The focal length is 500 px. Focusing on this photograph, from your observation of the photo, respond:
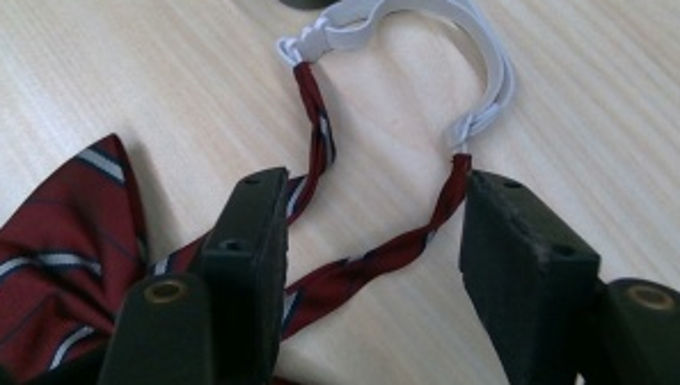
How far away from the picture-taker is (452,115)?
17.2 cm

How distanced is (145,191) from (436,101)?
10.4 cm

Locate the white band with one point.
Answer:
[436, 8]

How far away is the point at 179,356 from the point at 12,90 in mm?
159

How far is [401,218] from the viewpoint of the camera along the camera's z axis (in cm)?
16.8

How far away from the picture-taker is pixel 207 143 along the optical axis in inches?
6.68

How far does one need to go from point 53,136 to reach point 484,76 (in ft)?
0.497

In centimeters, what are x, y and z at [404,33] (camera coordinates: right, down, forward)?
(2.3, -5.6, 17.5)

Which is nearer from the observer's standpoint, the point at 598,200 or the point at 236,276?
the point at 236,276

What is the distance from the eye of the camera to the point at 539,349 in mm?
75

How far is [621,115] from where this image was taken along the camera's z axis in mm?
172

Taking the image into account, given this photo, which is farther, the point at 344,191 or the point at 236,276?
the point at 344,191

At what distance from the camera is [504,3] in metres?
0.176

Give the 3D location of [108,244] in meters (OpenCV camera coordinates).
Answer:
(-0.074, 0.016, 0.158)

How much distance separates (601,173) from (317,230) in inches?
3.86

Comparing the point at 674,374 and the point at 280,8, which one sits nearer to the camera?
the point at 674,374

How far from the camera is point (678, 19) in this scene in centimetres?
17.6

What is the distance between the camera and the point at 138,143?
16.9cm

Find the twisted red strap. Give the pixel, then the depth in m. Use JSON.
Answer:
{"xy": [381, 257], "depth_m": 0.164}
